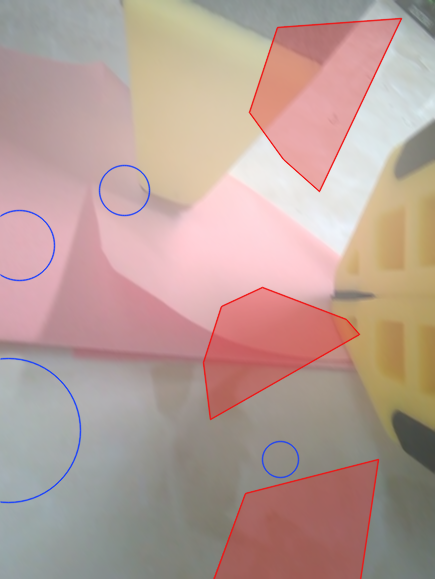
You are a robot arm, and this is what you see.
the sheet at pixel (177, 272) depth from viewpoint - 0.08 m
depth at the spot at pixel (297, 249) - 0.10 m
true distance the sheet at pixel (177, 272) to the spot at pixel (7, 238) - 0.03 m
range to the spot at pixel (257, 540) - 0.06 m
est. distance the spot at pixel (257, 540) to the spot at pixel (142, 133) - 0.08 m
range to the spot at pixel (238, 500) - 0.06 m
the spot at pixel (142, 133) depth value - 0.08 m
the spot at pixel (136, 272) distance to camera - 0.08 m
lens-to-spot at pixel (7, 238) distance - 0.07 m
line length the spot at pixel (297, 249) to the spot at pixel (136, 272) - 0.05 m
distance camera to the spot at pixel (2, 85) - 0.10 m
